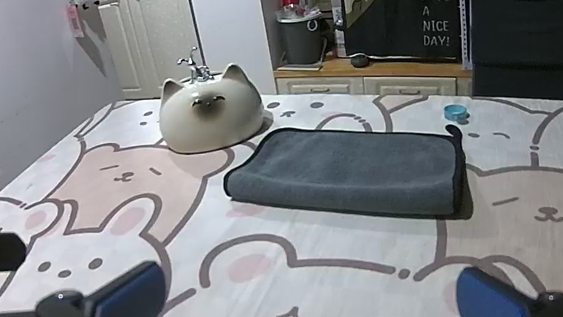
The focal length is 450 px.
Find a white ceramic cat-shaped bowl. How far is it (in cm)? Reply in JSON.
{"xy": [209, 115], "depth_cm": 70.1}
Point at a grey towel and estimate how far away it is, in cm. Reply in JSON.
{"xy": [411, 175], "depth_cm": 57.1}
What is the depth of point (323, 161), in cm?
63.0
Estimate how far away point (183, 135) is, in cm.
71.3
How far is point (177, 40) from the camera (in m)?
2.62
